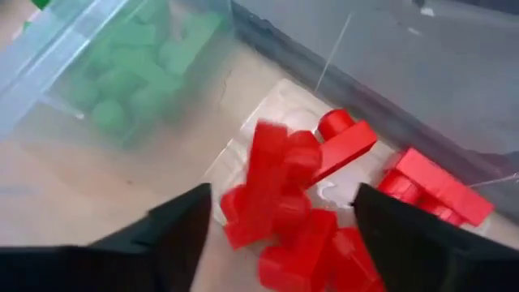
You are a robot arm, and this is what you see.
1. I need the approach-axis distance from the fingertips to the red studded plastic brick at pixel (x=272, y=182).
Approx. 1.2 centimeters
